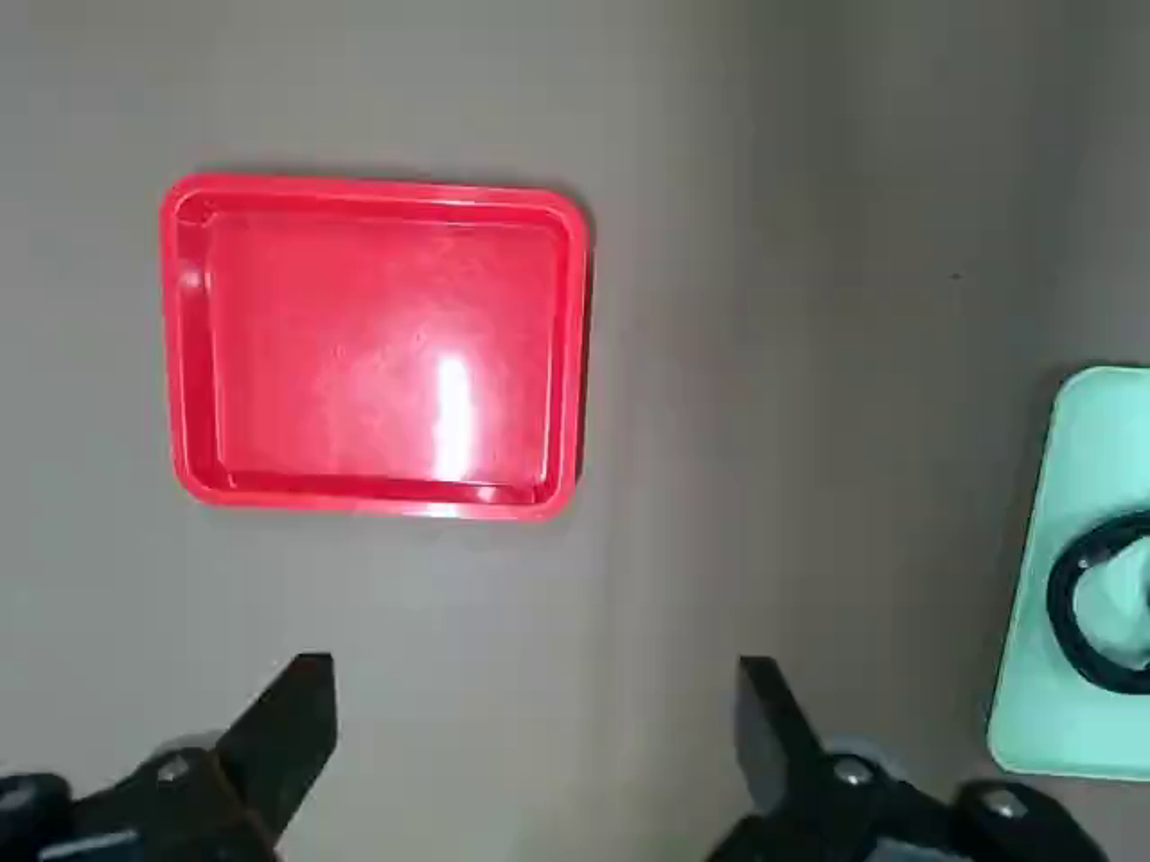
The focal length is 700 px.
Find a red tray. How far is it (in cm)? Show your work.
Location: (372, 336)
Opposite edges: (165, 336), (583, 357)
Apparent span = √((583 − 165)² + (357 − 336)²) = 419 px
Real span ≈ 33.2 cm
Distance from the camera = focal length × real span ÷ apparent span = 700 × 33.2 ÷ 419 = 55.5 cm
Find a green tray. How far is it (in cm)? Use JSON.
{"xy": [1055, 726], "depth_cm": 64.5}
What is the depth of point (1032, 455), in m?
0.60
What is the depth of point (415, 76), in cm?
54.4
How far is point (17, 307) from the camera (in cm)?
57.6
